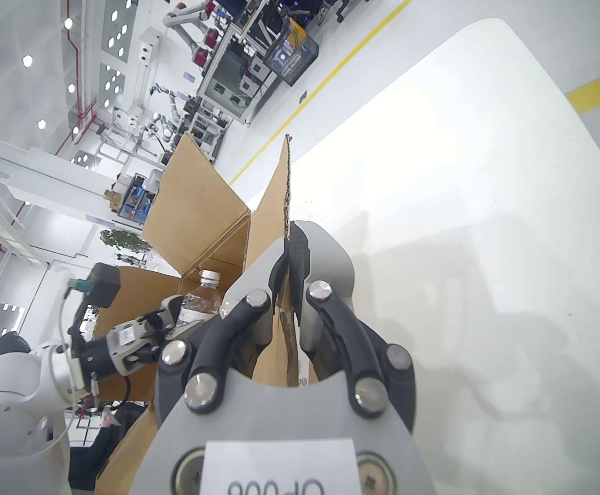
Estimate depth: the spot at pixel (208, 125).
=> 181.7 inches, roughly.
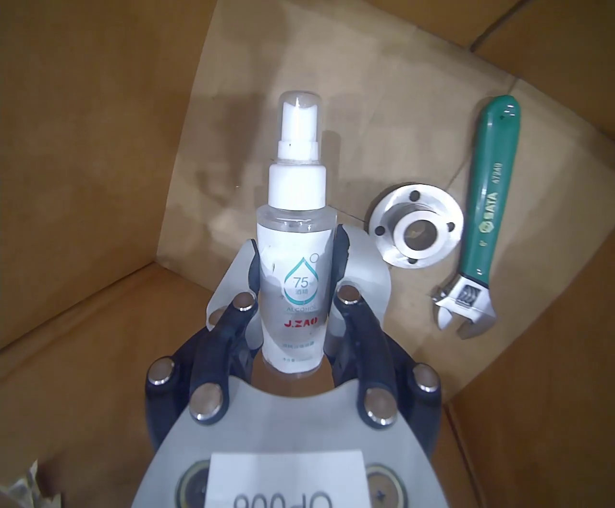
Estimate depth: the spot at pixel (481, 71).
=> 4.9 inches, roughly.
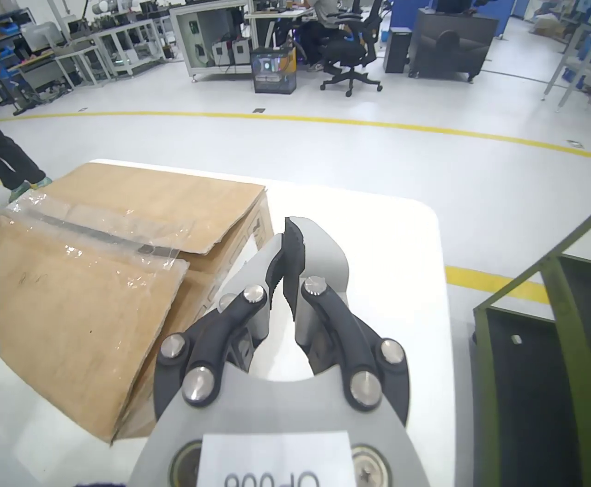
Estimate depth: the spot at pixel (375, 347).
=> 2.7 inches, roughly.
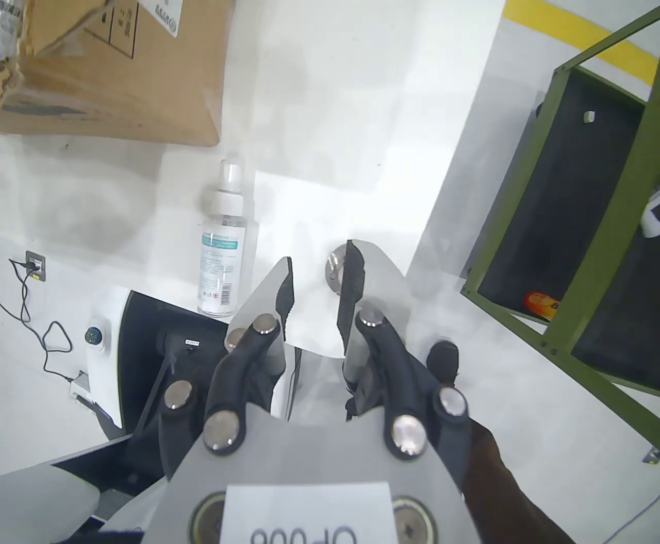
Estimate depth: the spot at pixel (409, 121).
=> 8.3 inches, roughly.
